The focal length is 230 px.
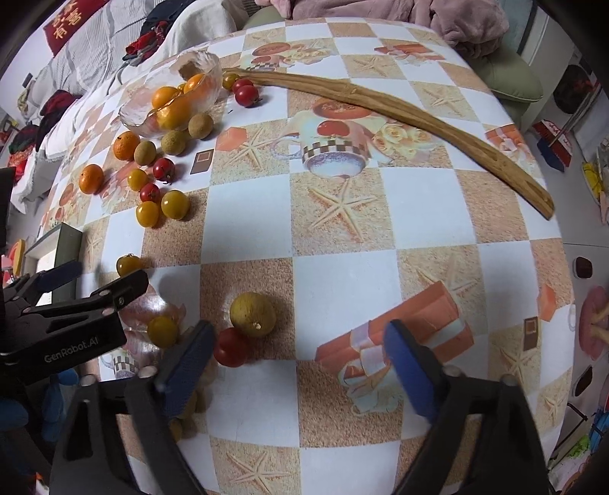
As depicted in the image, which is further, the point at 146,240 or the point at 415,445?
the point at 146,240

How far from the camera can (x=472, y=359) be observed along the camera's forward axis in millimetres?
113

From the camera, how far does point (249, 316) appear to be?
0.119m

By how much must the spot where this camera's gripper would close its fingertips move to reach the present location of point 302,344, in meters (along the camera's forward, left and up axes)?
(0.005, -0.001, -0.014)

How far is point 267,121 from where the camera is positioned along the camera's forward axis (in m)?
0.182

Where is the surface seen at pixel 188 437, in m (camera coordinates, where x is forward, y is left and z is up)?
(0.125, 0.084, -0.135)

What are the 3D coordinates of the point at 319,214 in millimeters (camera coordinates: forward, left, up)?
(153, -14, 30)

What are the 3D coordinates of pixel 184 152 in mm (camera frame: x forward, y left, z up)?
(190, 110, 104)

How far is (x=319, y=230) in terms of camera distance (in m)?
0.150

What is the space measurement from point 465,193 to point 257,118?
0.623ft

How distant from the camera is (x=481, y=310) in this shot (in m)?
0.121

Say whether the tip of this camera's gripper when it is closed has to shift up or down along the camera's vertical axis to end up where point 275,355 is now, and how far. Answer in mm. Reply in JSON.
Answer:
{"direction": "down", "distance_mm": 22}

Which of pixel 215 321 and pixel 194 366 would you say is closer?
pixel 194 366

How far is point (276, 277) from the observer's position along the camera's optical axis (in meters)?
0.147

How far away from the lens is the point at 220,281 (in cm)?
15.1

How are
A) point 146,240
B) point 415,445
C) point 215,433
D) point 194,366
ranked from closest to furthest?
point 194,366
point 415,445
point 215,433
point 146,240

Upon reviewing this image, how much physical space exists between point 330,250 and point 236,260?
0.206ft

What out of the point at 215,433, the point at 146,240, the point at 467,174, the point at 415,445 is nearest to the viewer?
the point at 415,445

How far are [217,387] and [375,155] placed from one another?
201mm

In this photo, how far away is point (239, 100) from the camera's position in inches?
7.11

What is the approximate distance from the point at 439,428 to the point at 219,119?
0.880 ft

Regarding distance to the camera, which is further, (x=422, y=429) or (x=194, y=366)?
(x=422, y=429)

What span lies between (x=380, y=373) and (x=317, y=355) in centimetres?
4.0

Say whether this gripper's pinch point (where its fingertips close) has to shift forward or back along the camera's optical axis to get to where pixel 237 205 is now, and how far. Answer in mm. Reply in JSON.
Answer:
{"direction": "forward", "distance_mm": 34}

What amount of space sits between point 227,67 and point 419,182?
28.7 cm

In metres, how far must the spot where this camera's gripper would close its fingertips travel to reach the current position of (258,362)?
0.038

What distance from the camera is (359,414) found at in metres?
0.118
